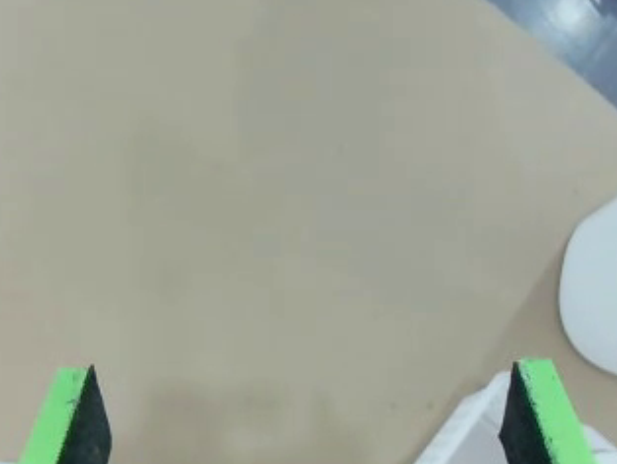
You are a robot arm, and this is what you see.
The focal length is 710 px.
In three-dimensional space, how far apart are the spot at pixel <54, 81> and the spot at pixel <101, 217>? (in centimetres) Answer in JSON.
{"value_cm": 11.5}

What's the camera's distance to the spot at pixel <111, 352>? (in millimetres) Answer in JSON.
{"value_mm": 462}

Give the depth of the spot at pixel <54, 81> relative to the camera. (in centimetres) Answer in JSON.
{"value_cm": 50.8}

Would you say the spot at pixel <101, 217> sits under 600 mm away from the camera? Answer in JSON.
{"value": true}

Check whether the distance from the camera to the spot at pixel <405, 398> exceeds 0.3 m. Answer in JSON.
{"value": true}

